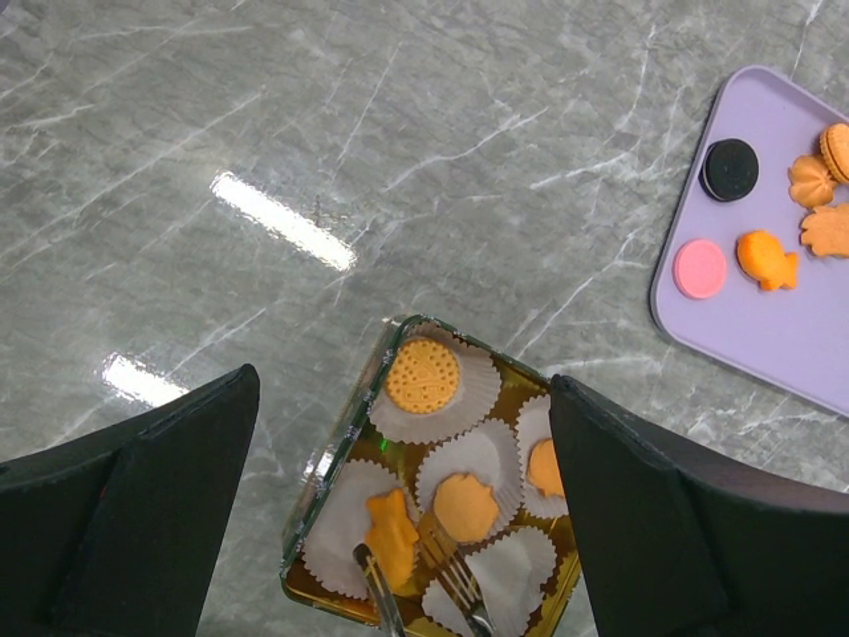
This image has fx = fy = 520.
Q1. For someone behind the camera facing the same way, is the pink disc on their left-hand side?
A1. No.

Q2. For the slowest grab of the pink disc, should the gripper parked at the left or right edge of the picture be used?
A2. Left.

